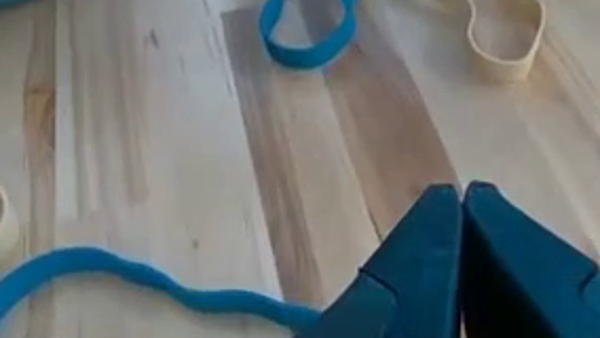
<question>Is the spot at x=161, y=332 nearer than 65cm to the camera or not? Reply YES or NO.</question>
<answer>YES</answer>
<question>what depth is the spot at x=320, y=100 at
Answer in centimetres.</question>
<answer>The depth is 34.3cm.</answer>
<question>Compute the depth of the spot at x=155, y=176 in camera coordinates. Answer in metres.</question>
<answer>I'd say 0.327m.</answer>
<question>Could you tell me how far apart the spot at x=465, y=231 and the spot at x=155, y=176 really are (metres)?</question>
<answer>Approximately 0.256m.</answer>
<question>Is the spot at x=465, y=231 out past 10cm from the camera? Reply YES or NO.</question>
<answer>NO</answer>
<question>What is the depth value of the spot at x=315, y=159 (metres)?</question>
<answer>Looks like 0.323m.</answer>
